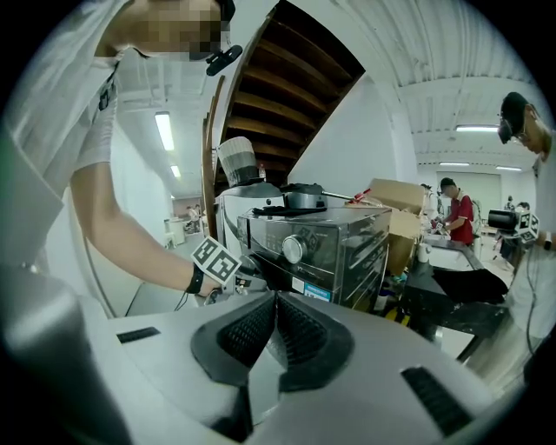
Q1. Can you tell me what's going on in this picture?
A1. A fisheye view past a gripper's dark fingertips shows a person reaching towards a boxy appliance with a dial, while other people stand around tables in a bright white workspace.

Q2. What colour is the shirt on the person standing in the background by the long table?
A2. That person's shirt is red.

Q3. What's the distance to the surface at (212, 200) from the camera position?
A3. Around 175.8 centimetres

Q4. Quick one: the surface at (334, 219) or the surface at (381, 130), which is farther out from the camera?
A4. The surface at (381, 130)

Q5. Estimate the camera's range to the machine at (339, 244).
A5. Around 22.5 centimetres

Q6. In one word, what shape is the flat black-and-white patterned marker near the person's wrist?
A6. Square

